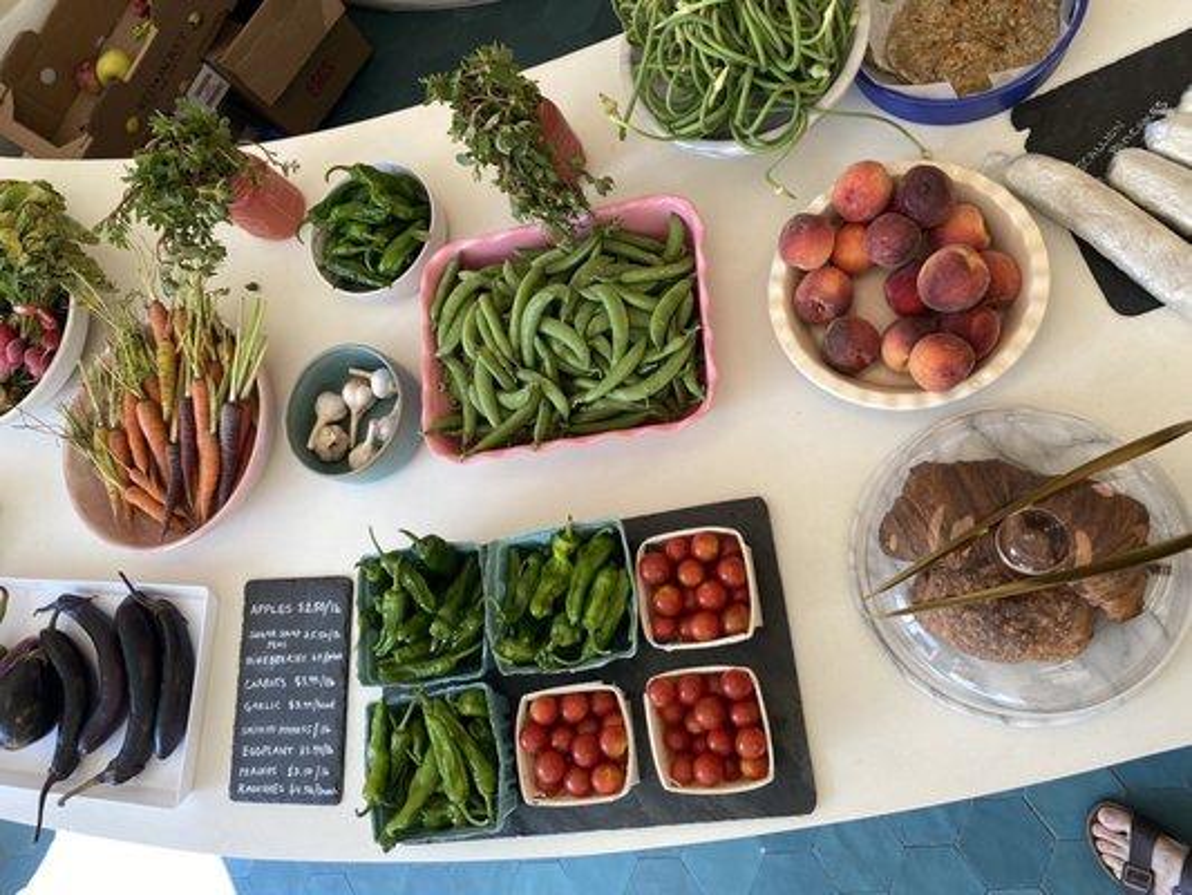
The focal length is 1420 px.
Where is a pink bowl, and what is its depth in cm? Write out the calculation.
Location: (535, 238)
Opposite edges: (423, 381), (703, 242)
Apparent span = √((703 − 423)² + (381 − 242)²) = 313 px
True span ≈ 30.8 cm
Depth = focal length × true span ÷ apparent span = 1420 × 30.8 ÷ 313 = 139.7 cm
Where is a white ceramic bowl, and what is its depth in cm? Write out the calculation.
Location: (880, 314)
Opposite edges: (795, 368), (1043, 245)
Apparent span = √((1043 − 795)² + (368 − 245)²) = 277 px
True span ≈ 25.1 cm
Depth = focal length × true span ÷ apparent span = 1420 × 25.1 ÷ 277 = 128.7 cm
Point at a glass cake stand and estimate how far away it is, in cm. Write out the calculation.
Location: (1027, 679)
Opposite edges: (911, 441), (1126, 696)
Apparent span = √((1126 − 911)² + (696 − 441)²) = 334 px
True span ≈ 28.6 cm
Depth = focal length × true span ÷ apparent span = 1420 × 28.6 ÷ 334 = 121.6 cm
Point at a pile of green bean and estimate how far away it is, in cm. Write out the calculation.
Location: (569, 341)
Opposite edges: (443, 377), (696, 303)
Apparent span = √((696 − 443)² + (377 − 303)²) = 264 px
True span ≈ 25.3 cm
Depth = focal length × true span ÷ apparent span = 1420 × 25.3 ÷ 264 = 136.1 cm
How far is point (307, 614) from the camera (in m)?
1.457
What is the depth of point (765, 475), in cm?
134.9
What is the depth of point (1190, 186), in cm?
124.9
